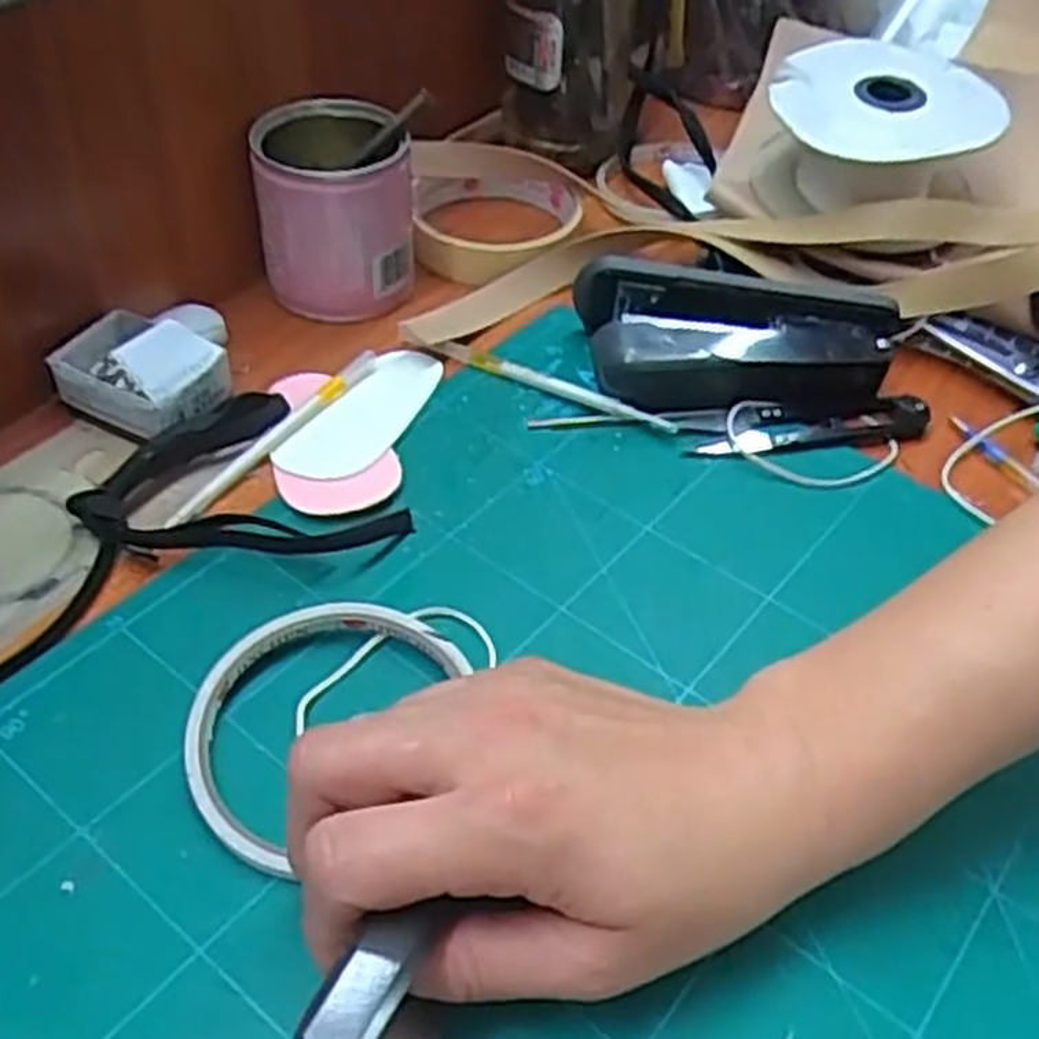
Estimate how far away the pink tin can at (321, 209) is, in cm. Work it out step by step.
Opposite edges: (331, 98), (331, 323)
True span ≈ 9.8 cm
Apparent span = 323 − 98 = 225 px
Focal length ≈ 1070 px
Distance = focal length × true span ÷ apparent span = 1070 × 9.8 ÷ 225 = 46.6 cm
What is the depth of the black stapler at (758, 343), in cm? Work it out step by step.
Opposite edges: (575, 310), (892, 360)
True span ≈ 13.2 cm
Apparent span = √((892 − 575)² + (360 − 310)²) = 321 px
Distance = focal length × true span ÷ apparent span = 1070 × 13.2 ÷ 321 = 44.0 cm
